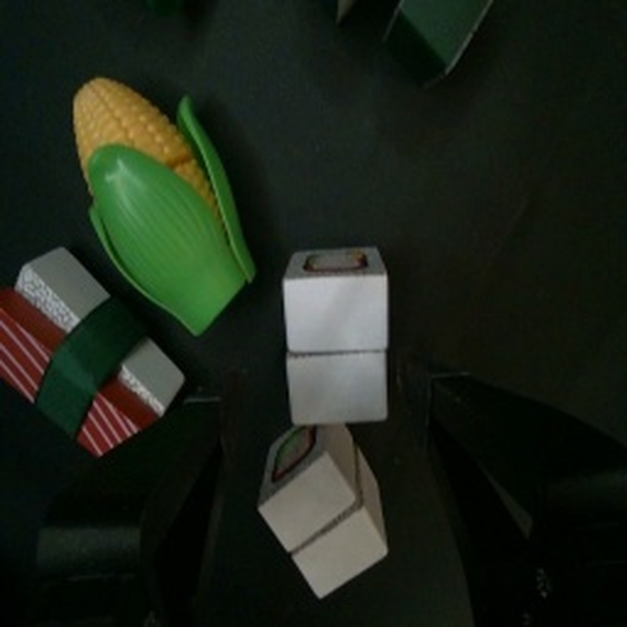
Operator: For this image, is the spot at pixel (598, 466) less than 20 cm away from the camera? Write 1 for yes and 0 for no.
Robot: 1
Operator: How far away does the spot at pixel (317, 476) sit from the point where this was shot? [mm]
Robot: Roughly 151 mm.
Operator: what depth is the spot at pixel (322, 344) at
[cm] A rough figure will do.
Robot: That's 14 cm.
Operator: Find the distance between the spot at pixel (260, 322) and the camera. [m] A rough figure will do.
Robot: 0.17 m.
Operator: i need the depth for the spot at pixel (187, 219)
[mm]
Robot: About 126 mm from the camera.
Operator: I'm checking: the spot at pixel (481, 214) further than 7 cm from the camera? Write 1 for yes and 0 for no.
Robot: 1
